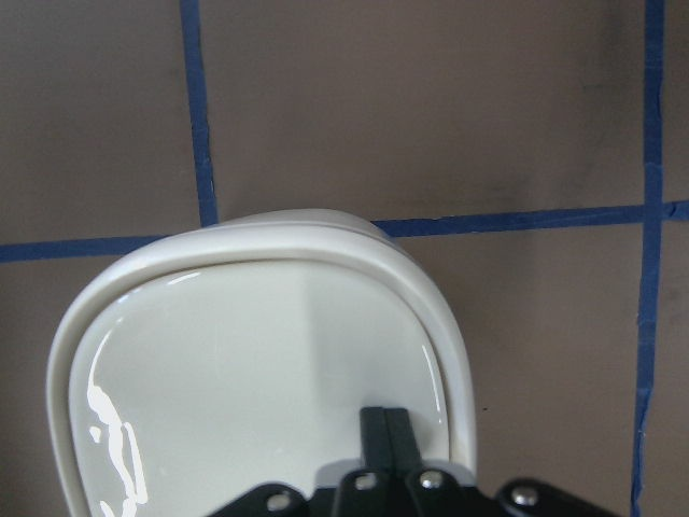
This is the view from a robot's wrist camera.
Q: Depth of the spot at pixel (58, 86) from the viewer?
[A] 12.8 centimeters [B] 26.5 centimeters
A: B
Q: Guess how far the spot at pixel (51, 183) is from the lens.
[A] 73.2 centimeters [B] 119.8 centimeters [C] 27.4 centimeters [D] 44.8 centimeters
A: C
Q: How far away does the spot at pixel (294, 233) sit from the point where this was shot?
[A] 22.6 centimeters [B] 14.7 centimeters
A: B
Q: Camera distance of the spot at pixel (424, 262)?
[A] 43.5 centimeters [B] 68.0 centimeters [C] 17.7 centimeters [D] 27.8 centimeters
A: D
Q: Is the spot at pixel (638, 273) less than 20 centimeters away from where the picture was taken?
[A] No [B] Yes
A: A
